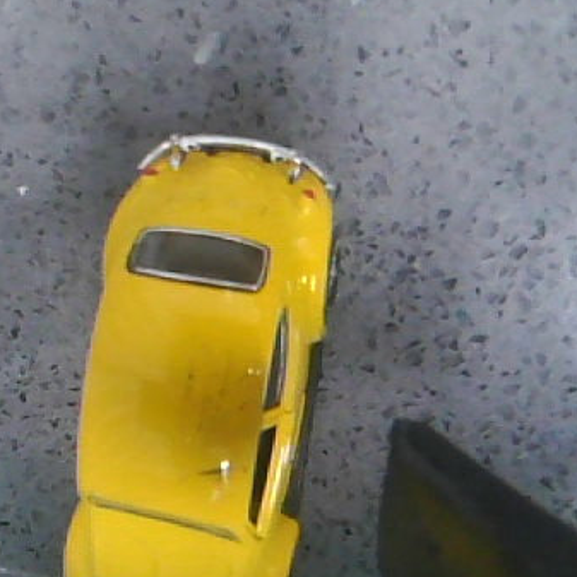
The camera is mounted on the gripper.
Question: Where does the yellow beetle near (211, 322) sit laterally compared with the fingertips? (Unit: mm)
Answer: right 7

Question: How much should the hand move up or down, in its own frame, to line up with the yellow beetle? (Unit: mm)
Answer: up 17

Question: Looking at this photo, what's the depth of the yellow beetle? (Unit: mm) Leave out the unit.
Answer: 140

